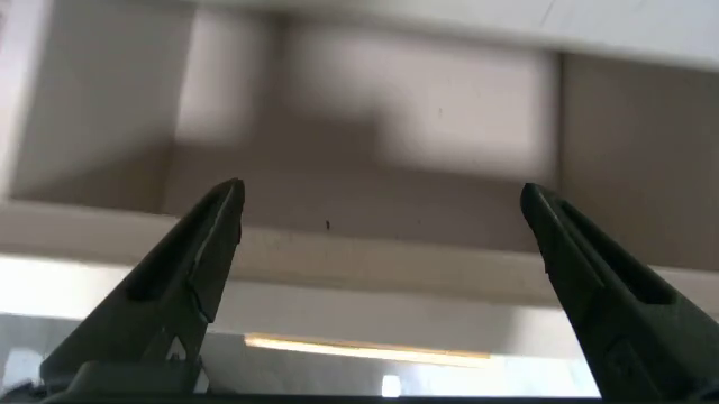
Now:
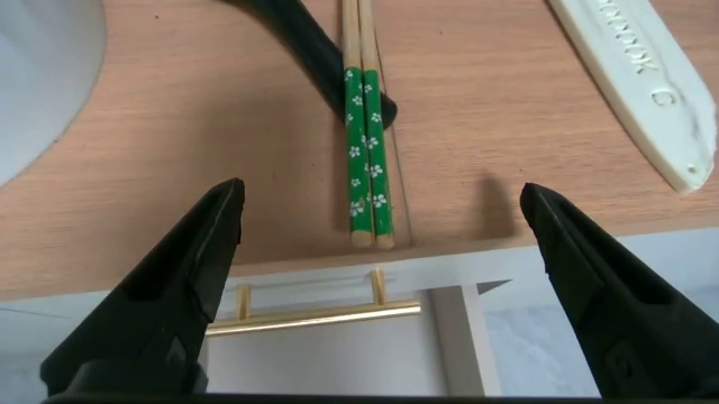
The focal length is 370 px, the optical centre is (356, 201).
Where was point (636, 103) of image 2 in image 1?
out of view
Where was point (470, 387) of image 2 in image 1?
hidden
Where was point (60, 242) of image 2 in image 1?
out of view
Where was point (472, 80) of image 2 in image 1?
out of view
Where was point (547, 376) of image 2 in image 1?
hidden
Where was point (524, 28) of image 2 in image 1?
out of view
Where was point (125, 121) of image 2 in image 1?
out of view
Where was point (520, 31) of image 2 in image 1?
out of view
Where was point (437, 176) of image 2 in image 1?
out of view
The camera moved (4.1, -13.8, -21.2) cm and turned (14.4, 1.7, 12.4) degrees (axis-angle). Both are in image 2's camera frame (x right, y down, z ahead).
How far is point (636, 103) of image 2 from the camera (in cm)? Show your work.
Match in image 1: out of view, so can't triangulate
Depth ≈ 17.6 cm
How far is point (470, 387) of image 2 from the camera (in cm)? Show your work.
Match in image 1: hidden, so can't triangulate
Depth ≈ 42.3 cm
